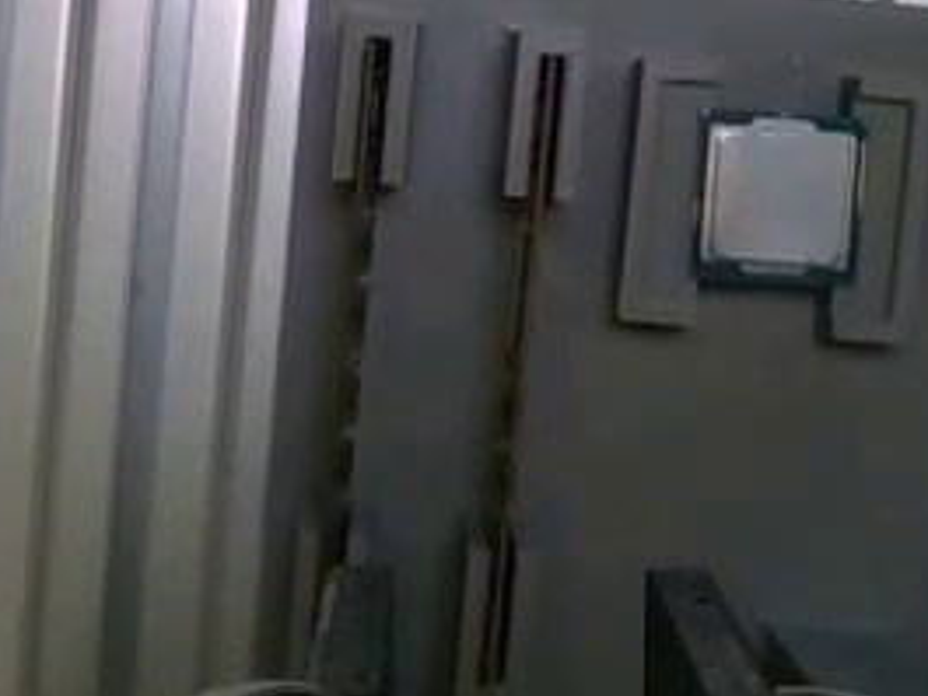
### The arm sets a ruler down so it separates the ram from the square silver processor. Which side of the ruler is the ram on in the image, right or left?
left

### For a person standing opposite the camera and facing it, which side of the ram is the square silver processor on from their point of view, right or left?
left

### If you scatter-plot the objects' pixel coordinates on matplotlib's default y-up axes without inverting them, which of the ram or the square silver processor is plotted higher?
the ram

